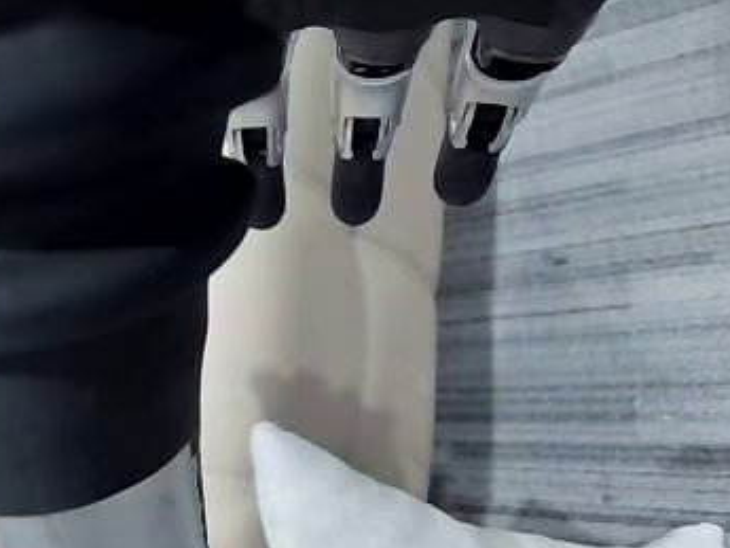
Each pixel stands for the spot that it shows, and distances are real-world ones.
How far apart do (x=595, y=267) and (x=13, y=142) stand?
66.1 centimetres

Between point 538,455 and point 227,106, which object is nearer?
point 227,106

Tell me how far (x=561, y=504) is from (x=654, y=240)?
258mm

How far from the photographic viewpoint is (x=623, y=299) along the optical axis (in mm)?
638

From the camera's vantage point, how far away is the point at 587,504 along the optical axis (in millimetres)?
576

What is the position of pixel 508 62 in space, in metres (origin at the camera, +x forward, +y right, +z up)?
(0.131, 0.026, 0.039)

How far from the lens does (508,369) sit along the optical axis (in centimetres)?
65.1

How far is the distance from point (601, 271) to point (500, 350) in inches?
4.61

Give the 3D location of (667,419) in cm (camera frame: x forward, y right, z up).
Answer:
(58.1, 25.3, -12.6)

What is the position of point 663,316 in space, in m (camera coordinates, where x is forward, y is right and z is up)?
(0.618, 0.261, -0.041)

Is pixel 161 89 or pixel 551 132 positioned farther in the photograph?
pixel 551 132

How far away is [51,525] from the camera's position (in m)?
0.06

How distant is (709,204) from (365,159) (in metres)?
0.55

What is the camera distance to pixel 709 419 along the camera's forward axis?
57.1 centimetres

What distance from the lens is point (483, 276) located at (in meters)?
0.70

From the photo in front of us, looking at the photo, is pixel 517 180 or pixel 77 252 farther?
pixel 517 180

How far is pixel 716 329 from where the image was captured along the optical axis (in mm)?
598

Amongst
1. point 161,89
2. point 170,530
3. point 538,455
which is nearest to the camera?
point 161,89

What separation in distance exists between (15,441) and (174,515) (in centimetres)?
2.1

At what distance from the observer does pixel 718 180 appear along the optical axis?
0.64 m

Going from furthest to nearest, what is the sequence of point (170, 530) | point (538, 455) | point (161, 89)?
point (538, 455) > point (170, 530) > point (161, 89)

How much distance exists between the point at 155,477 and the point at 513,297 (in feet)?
2.09

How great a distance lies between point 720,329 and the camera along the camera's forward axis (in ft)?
1.96
